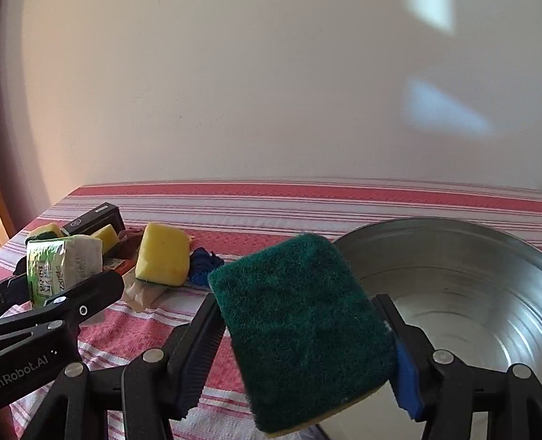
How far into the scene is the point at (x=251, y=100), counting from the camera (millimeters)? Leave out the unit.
503

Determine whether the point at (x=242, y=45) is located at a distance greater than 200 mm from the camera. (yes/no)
yes

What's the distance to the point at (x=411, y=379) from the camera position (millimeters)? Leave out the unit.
65

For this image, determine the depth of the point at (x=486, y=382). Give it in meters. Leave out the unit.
0.057

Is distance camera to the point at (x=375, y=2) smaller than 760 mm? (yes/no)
yes

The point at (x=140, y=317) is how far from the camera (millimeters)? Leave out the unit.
260

